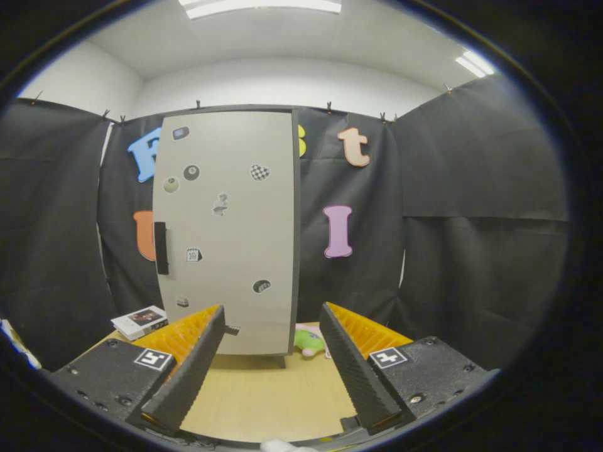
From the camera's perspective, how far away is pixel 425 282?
1.00 meters

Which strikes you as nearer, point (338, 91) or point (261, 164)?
point (261, 164)

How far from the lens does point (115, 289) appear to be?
0.78m

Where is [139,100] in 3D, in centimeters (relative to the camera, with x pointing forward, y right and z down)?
(95.5, -122.9, -122.3)

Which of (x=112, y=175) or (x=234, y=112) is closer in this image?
(x=234, y=112)

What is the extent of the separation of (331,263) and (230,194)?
2.594ft

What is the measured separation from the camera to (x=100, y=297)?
26.28 inches

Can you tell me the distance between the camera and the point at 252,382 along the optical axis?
0.46 m

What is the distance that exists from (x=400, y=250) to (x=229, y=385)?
3.928ft

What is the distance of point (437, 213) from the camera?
0.94 m

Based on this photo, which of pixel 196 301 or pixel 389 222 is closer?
pixel 196 301

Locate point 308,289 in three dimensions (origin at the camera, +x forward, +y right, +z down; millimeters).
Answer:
(1096, 48, 399)

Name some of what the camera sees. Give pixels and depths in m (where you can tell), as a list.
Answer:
- counter (262,395)
- dark vertical handle (161,248): 0.444 m

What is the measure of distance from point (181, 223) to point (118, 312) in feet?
3.44

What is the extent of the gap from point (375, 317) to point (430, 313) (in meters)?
0.40

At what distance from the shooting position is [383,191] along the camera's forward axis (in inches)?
46.33

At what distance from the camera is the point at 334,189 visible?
3.662ft

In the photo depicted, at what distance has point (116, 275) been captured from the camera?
788 mm
